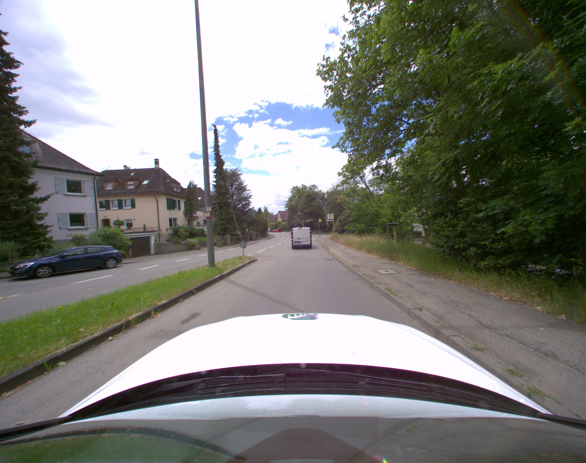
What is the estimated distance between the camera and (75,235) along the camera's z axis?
1620 centimetres

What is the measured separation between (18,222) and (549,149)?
23.9 m

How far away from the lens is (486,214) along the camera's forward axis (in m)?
5.11

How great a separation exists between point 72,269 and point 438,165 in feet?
57.1

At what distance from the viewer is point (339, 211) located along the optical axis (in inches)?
1443

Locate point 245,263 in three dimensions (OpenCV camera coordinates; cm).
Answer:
(-246, 155, 1048)

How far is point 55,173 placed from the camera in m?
17.5

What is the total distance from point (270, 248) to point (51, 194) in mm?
16216

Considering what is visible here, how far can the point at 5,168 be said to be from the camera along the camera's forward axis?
13.2 meters

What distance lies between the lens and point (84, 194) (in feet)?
62.5

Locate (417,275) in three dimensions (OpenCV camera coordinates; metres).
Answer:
(3.40, 1.25, 6.22)

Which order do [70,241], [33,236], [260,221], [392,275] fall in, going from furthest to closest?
[260,221]
[70,241]
[33,236]
[392,275]

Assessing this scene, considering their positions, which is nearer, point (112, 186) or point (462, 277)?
point (462, 277)

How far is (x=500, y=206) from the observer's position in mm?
4579

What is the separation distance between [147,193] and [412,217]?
106ft

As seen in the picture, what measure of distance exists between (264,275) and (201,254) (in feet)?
40.6

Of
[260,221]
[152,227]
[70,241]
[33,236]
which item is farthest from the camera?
[260,221]

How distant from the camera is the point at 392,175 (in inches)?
429

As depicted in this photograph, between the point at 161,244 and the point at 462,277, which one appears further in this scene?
the point at 161,244

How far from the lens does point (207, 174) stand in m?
8.52

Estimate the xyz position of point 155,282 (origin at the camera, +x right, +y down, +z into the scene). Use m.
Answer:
(-3.88, 1.43, 6.01)

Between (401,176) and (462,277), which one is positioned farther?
(401,176)

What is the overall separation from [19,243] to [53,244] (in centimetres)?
146
